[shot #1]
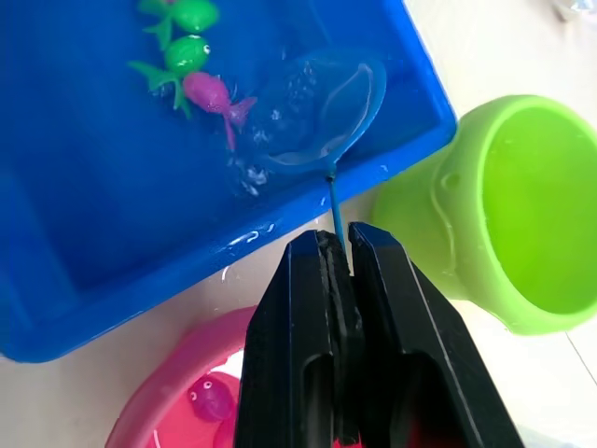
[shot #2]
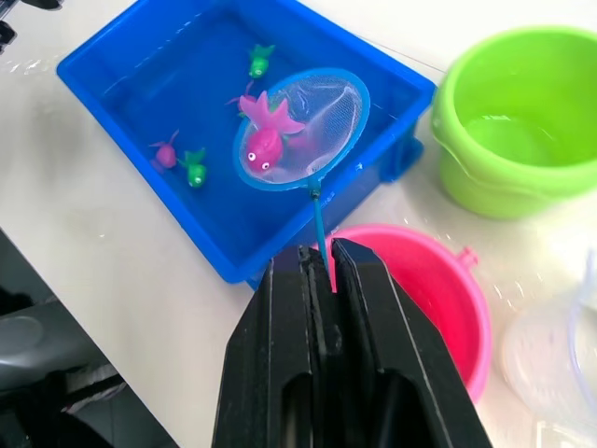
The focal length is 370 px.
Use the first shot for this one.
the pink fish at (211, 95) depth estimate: 17.6 cm
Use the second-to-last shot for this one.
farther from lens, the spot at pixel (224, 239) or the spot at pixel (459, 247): the spot at pixel (459, 247)
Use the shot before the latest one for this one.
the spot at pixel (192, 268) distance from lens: 11.8 cm
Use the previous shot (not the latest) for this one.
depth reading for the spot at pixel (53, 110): 15.8 cm
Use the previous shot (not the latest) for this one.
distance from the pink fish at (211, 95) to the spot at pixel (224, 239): 8.6 cm
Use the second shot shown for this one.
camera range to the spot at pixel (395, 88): 27.3 cm
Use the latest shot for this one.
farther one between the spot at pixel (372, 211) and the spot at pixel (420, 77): the spot at pixel (372, 211)
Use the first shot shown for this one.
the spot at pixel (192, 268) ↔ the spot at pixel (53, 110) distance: 10.5 cm
